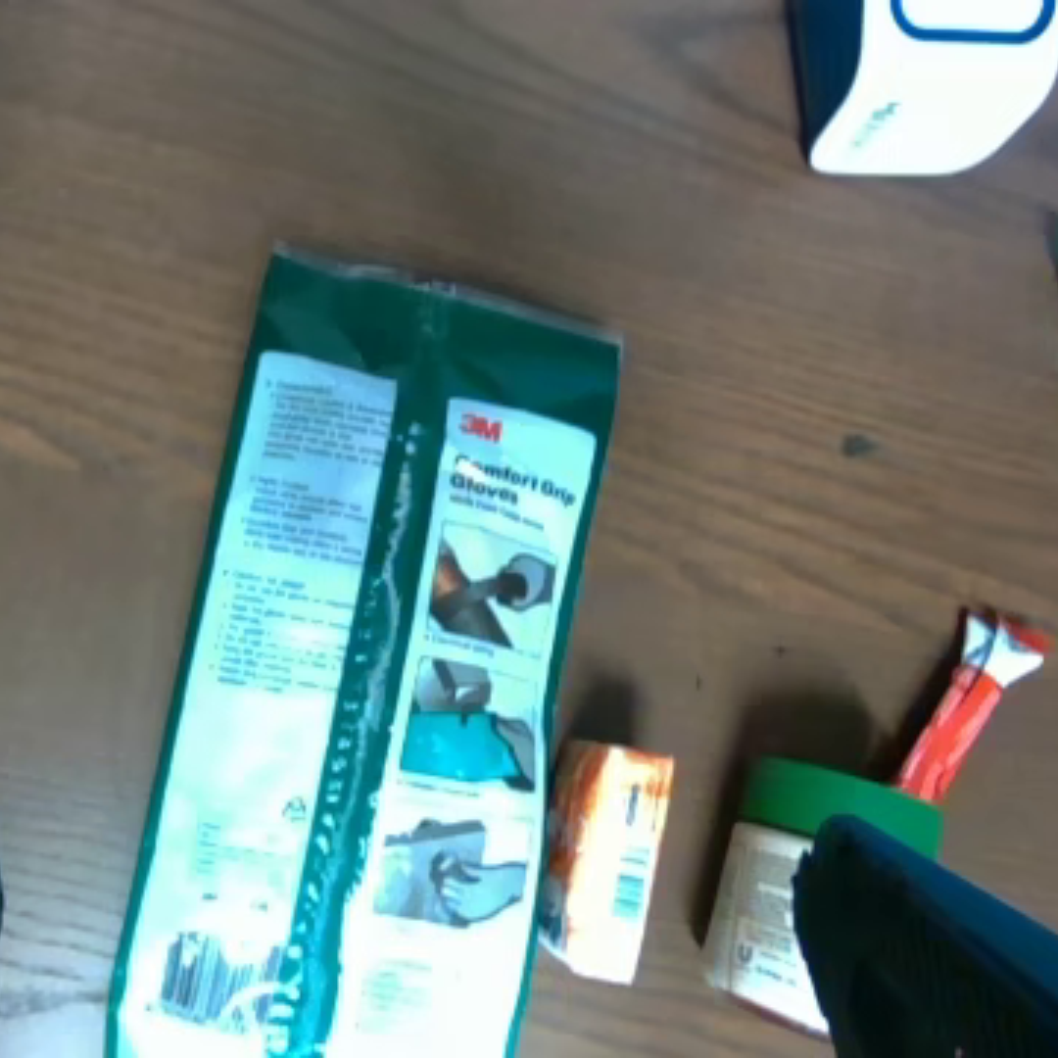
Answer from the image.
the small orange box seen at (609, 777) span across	3.5 cm
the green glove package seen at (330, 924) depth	31.1 cm
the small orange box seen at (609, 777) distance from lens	32.3 cm
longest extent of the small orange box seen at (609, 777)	7.5 cm
